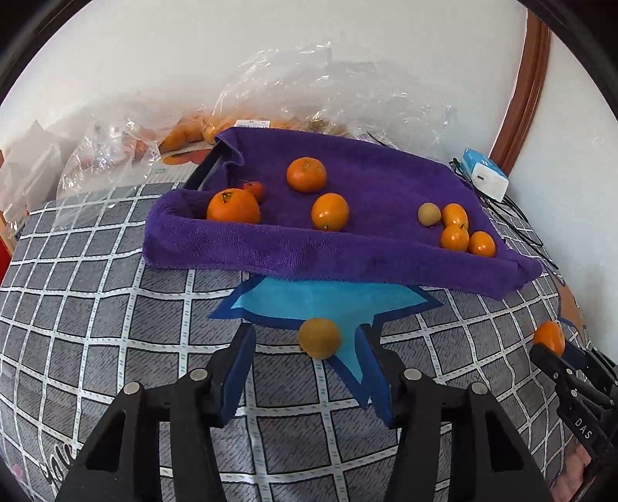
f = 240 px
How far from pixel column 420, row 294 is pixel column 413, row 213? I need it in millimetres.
112

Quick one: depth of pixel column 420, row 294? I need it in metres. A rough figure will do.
0.18

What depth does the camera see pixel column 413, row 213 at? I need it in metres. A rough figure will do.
0.25

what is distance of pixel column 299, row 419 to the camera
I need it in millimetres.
110

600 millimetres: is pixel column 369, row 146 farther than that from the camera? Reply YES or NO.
NO

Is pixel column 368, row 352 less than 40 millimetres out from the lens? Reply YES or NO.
NO

